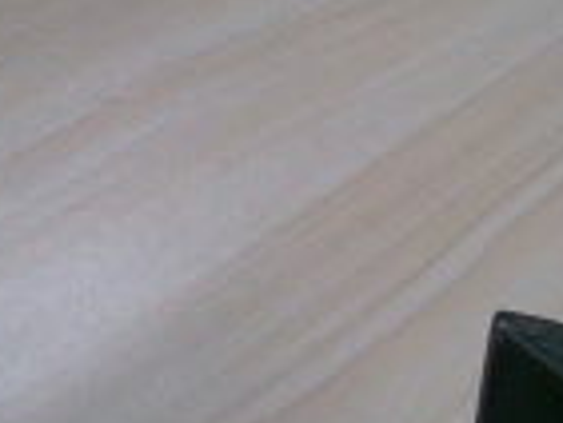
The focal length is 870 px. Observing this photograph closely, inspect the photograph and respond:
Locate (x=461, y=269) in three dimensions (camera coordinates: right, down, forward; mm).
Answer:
(33, 12, 176)

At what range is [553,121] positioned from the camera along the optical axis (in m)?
0.209

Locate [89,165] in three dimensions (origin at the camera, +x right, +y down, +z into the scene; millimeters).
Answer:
(-35, -9, 157)

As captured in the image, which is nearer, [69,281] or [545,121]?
[69,281]

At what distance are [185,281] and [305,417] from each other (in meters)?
0.031

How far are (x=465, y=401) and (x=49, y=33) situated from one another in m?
0.103

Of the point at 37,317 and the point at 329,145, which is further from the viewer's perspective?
the point at 329,145

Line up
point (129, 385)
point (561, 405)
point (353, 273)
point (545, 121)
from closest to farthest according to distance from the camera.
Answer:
point (561, 405), point (129, 385), point (353, 273), point (545, 121)

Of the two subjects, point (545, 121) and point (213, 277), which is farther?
point (545, 121)

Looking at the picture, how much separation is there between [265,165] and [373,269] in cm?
2.8

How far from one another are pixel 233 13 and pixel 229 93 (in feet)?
0.073

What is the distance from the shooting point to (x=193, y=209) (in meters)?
0.160

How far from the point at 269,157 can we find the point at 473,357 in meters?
0.052

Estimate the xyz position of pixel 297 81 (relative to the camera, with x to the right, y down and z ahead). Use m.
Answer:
(0.002, -0.026, 0.187)

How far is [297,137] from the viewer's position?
0.179m

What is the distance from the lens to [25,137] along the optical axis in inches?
6.09

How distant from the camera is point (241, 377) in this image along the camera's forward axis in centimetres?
14.5

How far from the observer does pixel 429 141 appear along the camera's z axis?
0.191 metres

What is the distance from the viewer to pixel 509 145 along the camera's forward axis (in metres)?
0.200

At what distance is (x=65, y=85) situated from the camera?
0.539ft

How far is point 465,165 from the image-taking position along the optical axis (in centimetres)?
19.1

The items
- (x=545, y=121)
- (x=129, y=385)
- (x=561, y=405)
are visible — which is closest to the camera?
(x=561, y=405)
